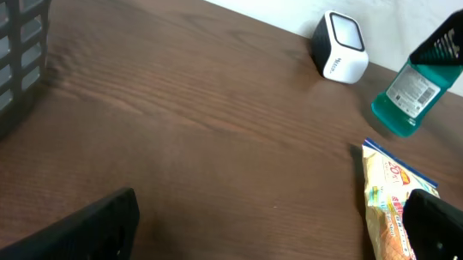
**Side of the snack bag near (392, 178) with respect to the end effector: left or right?**
Right

**Should the TCP slide left or right to align with the bottle near (401, 105)?**
Right

**how far ahead of the gripper tips is the bottle near (401, 105) along its axis
Report lengths in cm.**
29.4cm

